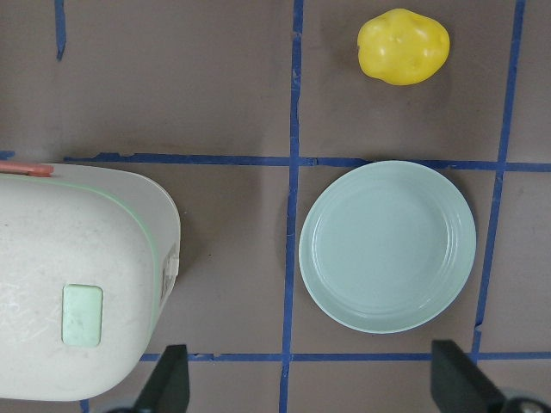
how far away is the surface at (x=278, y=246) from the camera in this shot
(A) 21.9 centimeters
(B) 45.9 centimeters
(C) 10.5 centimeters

B

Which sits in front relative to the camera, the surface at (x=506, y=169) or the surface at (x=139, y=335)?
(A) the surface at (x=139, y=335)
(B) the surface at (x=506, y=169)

A

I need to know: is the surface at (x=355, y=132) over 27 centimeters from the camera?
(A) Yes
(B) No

A

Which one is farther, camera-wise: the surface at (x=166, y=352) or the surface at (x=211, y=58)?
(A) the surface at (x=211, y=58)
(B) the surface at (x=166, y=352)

A

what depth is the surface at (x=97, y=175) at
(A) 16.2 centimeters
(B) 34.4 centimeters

B

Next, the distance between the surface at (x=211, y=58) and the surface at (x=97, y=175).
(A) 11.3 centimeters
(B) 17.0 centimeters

B

